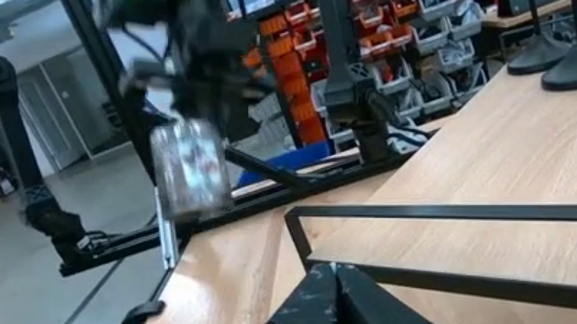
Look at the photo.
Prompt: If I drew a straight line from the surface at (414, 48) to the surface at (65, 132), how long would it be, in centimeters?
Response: approx 446.5 centimeters

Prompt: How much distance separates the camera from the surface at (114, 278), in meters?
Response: 3.157 meters or so.

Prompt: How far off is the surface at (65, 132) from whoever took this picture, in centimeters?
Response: Depth: 548.8 centimeters.

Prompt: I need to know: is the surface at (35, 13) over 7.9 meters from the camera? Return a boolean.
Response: False

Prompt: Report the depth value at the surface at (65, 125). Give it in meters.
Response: Close to 5.480 meters.

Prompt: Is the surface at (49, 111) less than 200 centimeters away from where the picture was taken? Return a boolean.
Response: False

